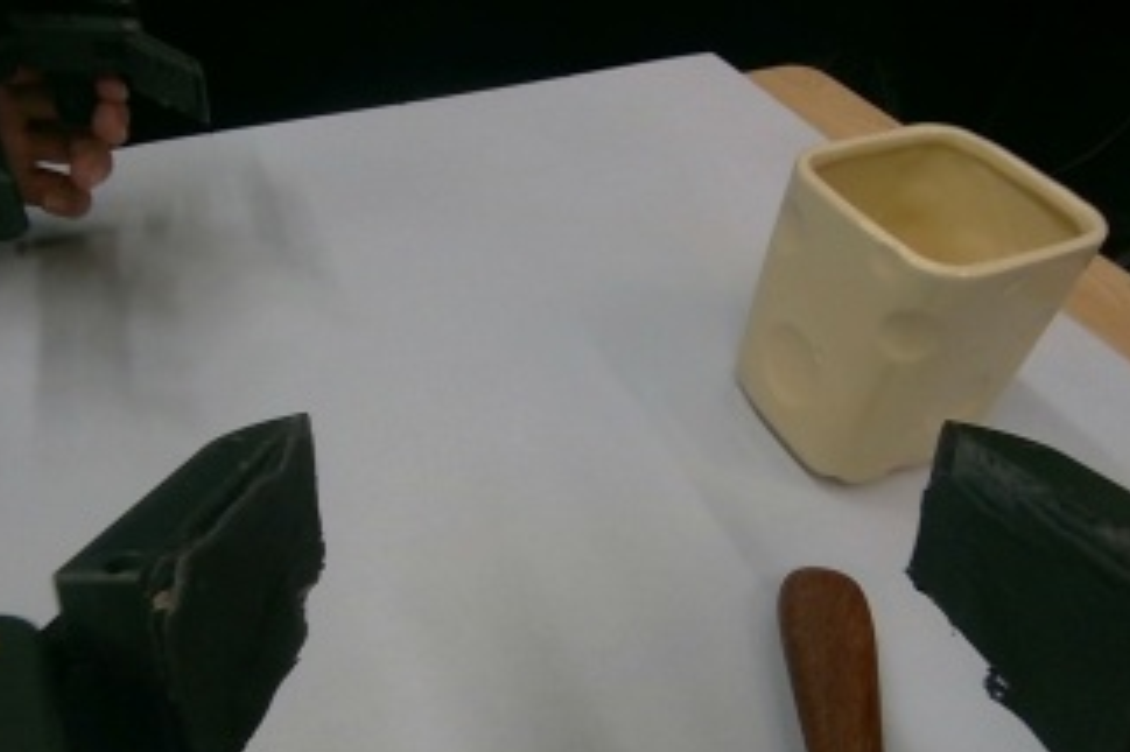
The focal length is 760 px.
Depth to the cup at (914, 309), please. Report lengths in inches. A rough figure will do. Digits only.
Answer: 9
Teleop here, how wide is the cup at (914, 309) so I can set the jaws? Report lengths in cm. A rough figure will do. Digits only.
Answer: 10
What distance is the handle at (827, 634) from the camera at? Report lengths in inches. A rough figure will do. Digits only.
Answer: 10
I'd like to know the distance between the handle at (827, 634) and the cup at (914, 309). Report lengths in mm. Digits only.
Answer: 106
